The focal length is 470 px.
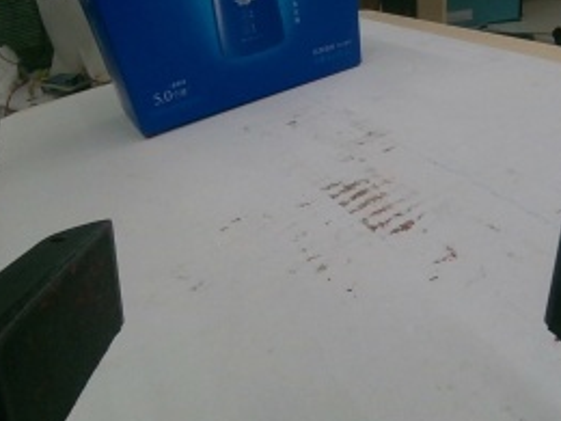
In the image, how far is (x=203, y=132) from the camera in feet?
1.410

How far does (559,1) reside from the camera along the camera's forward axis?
2.938 metres

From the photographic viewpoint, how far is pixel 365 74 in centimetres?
48.3

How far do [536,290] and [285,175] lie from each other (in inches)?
7.07

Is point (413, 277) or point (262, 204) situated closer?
point (413, 277)

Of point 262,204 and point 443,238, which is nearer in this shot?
point 443,238

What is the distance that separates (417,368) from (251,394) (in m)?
0.069

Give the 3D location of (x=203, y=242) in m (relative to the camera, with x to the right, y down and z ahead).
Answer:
(-0.047, 0.020, 0.288)

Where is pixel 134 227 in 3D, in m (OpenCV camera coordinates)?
(-0.097, 0.012, 0.316)

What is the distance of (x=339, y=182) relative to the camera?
318mm

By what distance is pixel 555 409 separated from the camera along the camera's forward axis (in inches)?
6.46

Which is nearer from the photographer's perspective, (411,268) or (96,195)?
(411,268)

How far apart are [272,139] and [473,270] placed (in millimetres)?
213

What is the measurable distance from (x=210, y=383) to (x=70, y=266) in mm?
141

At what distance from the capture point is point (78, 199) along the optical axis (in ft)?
1.196

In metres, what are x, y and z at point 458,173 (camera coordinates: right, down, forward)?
(0.115, -0.024, 0.300)

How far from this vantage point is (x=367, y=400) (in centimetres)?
18.0

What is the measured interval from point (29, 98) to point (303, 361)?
286.9cm

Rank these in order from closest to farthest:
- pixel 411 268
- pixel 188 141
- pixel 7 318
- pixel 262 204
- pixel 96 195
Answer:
1. pixel 7 318
2. pixel 411 268
3. pixel 262 204
4. pixel 96 195
5. pixel 188 141

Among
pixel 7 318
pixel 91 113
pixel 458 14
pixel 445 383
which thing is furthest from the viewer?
pixel 458 14

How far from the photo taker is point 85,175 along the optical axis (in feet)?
1.313

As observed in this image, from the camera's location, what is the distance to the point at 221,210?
1.029ft

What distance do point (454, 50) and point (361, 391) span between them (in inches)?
16.94
